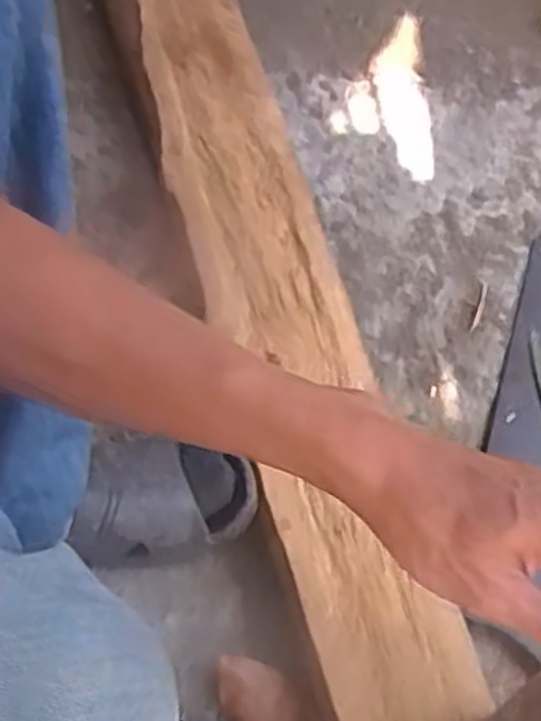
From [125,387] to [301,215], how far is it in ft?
1.53

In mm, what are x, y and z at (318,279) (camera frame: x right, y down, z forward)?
(43, -63, 775)

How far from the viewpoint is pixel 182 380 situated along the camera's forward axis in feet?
1.16

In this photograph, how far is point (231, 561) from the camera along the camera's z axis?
27.14 inches

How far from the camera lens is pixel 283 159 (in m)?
0.83

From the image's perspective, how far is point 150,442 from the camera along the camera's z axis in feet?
2.29

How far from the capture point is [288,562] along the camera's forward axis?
0.65 meters

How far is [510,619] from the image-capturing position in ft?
1.10

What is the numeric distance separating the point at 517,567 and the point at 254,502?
363 mm

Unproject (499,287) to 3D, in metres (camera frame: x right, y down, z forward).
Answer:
(0.216, -0.064, 0.834)

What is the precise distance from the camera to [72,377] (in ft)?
1.21

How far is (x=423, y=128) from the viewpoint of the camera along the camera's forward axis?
0.93 meters

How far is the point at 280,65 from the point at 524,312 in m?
0.35

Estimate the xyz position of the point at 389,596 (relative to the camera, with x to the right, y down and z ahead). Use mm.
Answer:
(89, 176, 628)

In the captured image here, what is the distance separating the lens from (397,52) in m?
0.98
